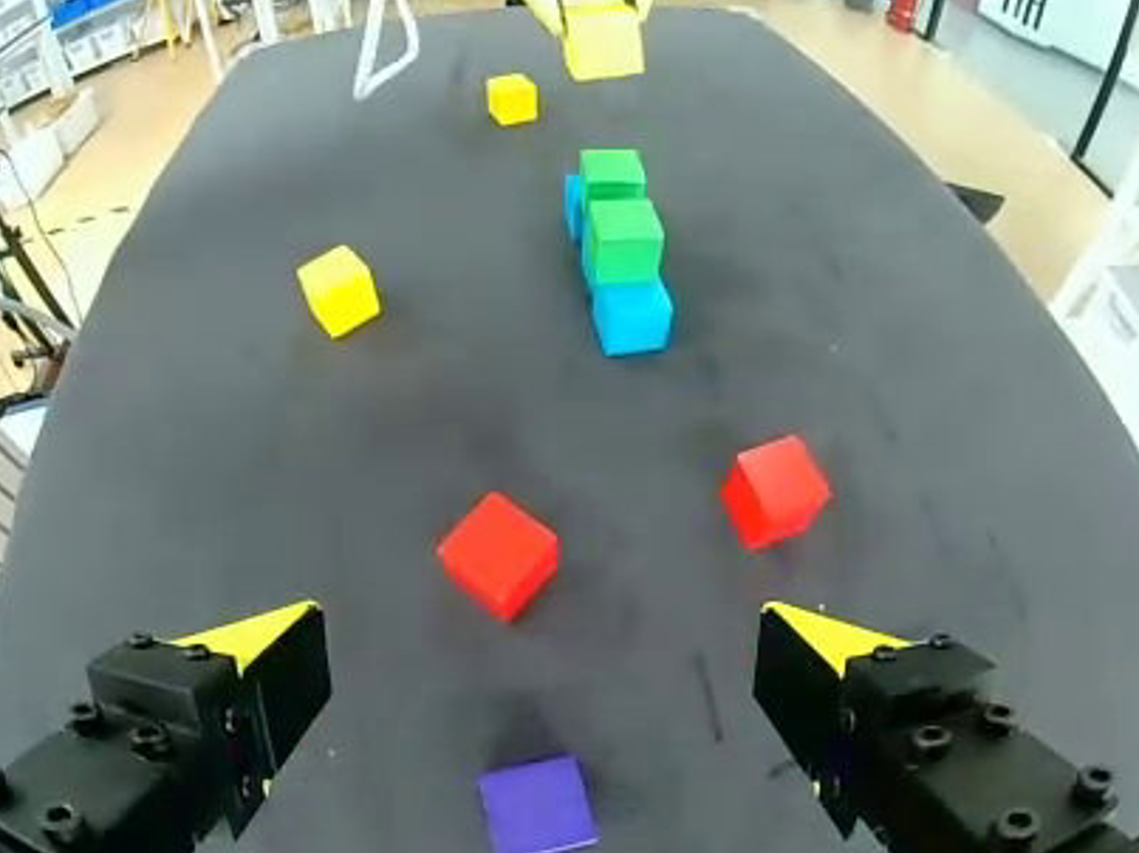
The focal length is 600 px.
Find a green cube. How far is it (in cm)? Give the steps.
Location: (623, 233)
Edge pixels: (619, 200), (626, 285)
Apparent size = √((626 − 619)² + (285 − 200)²) = 85 px
Real size ≈ 4.0 cm
Distance = focal length × real size ÷ apparent size = 600 × 4.0 ÷ 85 = 28.2 cm
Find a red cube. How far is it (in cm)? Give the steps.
Location: (498, 552)
Edge pixels: (461, 520), (538, 587)
Apparent size = √((538 − 461)² + (587 − 520)²) = 102 px
Real size ≈ 3.5 cm
Distance = focal length × real size ÷ apparent size = 600 × 3.5 ÷ 102 = 20.6 cm
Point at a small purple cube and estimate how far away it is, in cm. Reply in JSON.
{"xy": [535, 803], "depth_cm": 14.7}
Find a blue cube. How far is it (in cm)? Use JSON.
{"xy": [631, 312], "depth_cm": 27.1}
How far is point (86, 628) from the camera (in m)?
0.192
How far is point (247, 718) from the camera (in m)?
0.070
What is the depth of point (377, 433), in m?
0.262
